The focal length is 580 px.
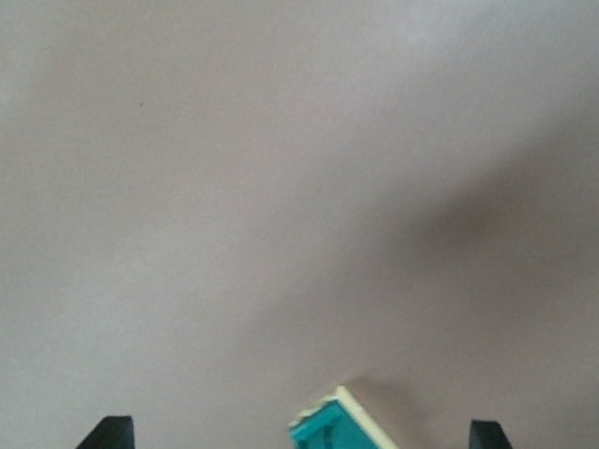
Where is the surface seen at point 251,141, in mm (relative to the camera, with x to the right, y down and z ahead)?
(-29, -51, 364)

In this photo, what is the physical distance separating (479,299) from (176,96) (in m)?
0.226

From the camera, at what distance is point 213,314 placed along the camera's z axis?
40.9cm

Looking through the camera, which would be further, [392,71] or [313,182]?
[313,182]

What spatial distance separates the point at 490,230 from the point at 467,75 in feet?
0.297

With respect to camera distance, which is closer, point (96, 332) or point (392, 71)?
point (392, 71)

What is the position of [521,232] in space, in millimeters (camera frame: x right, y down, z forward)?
(130, 4, 330)

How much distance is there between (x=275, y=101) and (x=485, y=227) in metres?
0.146

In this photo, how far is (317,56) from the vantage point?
1.104 feet

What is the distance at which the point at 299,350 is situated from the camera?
398 millimetres

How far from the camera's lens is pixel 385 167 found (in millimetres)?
344

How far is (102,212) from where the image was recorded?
411 millimetres

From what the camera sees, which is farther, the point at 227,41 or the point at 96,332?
the point at 96,332

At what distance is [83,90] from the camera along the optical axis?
388 mm

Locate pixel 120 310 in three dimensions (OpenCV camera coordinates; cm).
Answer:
(-12.8, 6.2, 43.1)

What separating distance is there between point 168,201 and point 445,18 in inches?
8.22

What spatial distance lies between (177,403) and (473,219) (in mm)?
258

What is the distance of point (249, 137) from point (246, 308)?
117mm

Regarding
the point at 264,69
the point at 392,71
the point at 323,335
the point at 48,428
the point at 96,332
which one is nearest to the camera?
the point at 392,71

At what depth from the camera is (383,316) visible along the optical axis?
14.64 inches

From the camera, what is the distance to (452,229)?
0.342 m

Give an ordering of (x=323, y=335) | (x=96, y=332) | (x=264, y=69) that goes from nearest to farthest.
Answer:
(x=264, y=69) → (x=323, y=335) → (x=96, y=332)

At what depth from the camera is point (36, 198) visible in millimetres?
424
